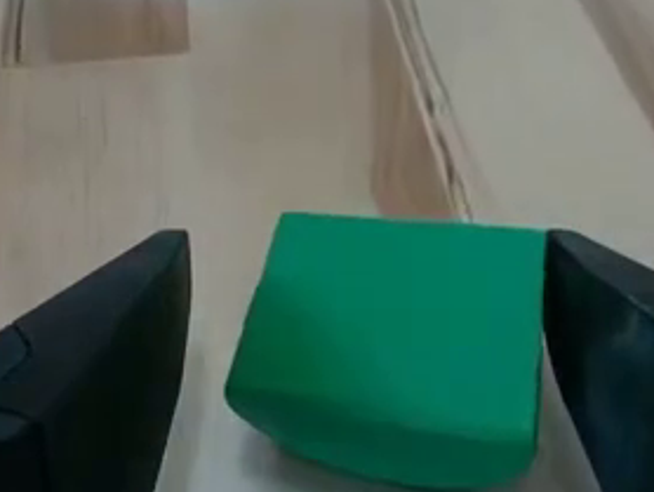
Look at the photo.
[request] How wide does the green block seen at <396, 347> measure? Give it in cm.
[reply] I'd put it at 4 cm.
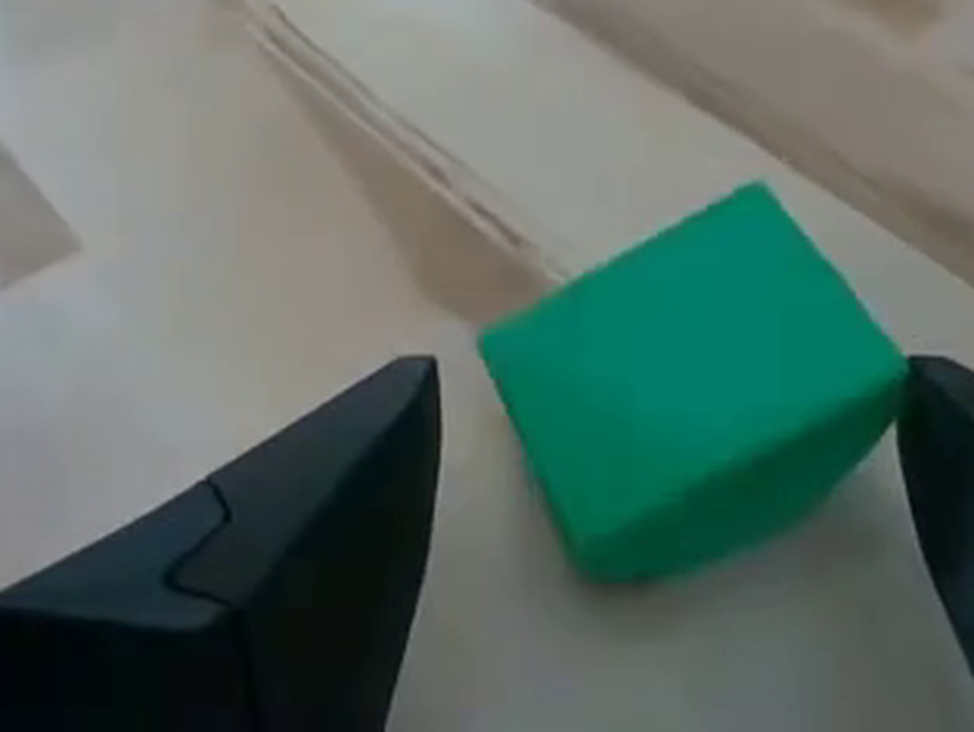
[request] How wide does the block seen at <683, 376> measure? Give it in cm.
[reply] I'd put it at 4 cm.
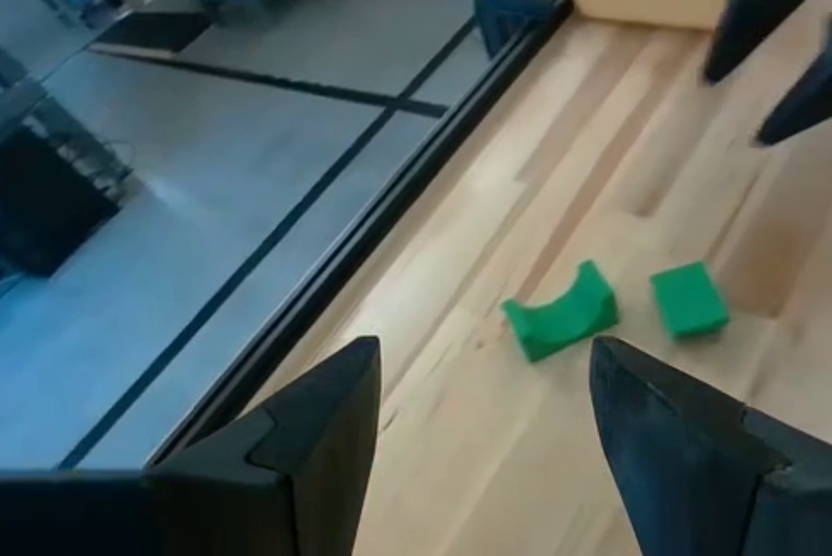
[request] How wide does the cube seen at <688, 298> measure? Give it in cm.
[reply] I'd put it at 3 cm.
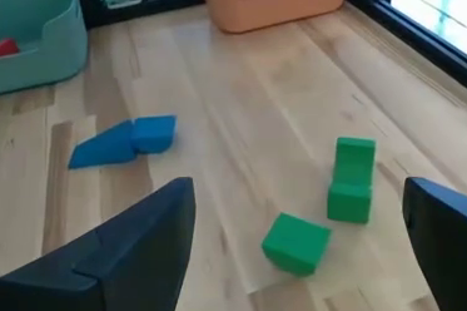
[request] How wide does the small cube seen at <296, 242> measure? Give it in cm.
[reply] I'd put it at 4 cm.
